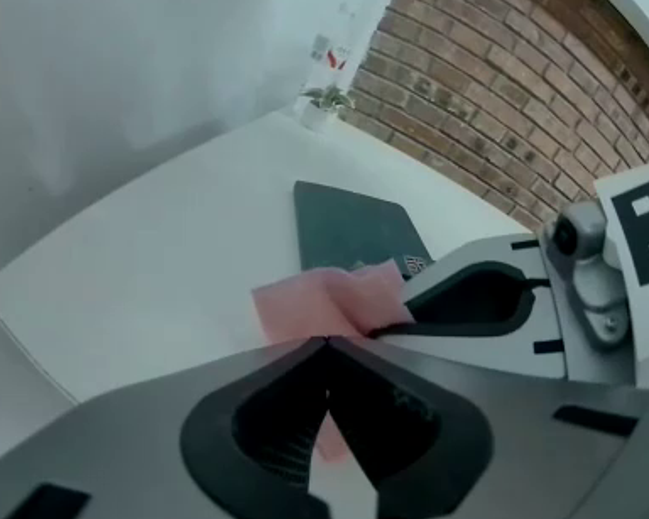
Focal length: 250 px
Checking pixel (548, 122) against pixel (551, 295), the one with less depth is pixel (551, 295).
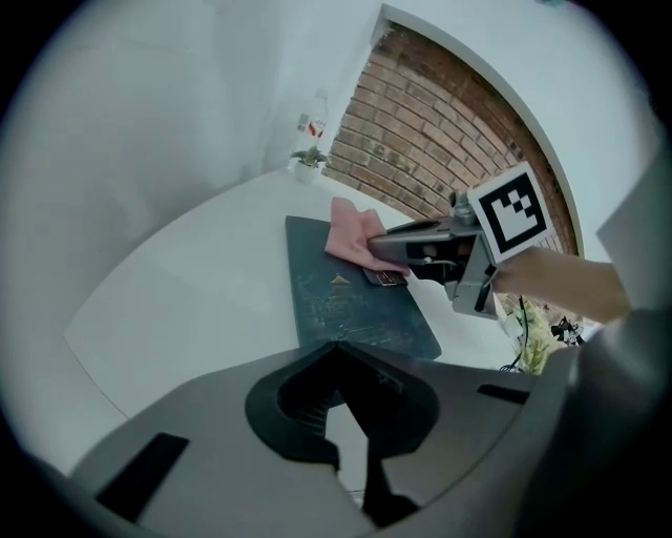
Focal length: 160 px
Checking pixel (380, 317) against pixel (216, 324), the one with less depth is pixel (216, 324).
